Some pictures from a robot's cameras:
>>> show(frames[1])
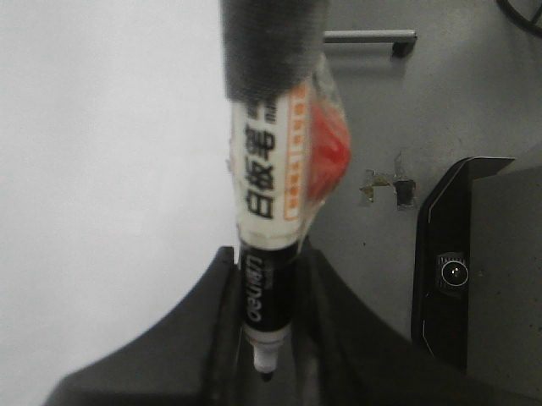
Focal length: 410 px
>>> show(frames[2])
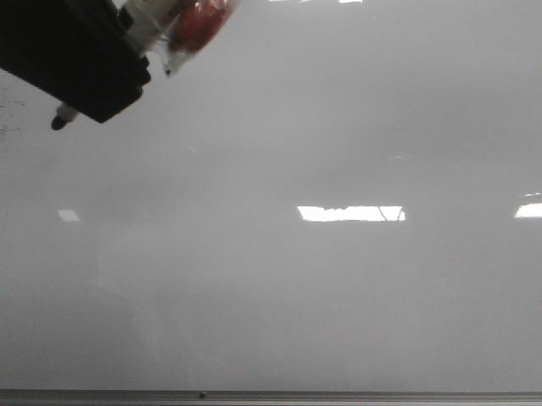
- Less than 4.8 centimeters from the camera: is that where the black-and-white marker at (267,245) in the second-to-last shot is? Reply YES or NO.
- NO.
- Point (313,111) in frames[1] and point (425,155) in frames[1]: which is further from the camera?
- Point (425,155) in frames[1].
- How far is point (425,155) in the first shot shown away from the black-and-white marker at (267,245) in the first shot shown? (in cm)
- 105.6 centimeters.
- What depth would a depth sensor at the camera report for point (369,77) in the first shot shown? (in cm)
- 117.7 centimeters.
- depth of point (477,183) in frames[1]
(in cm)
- 83.9 centimeters.
